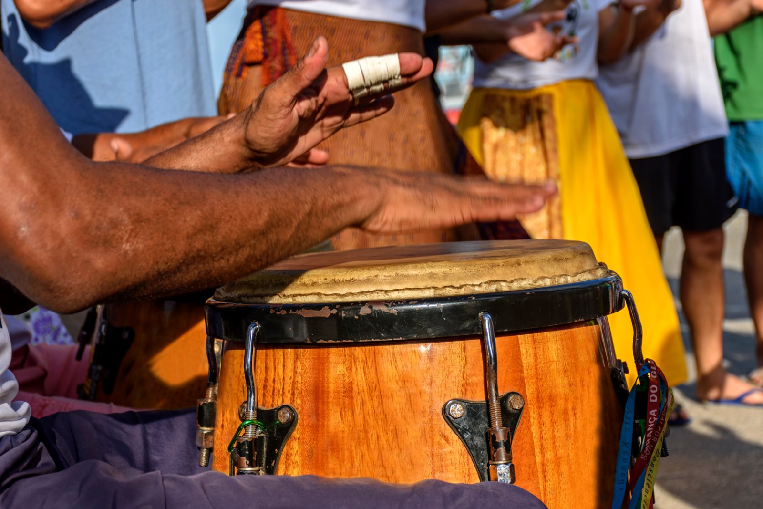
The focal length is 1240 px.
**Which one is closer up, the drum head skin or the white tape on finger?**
the drum head skin

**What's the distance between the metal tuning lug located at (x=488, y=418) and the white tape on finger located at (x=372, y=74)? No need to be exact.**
36 centimeters

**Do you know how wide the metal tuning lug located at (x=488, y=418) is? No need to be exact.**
6 centimeters

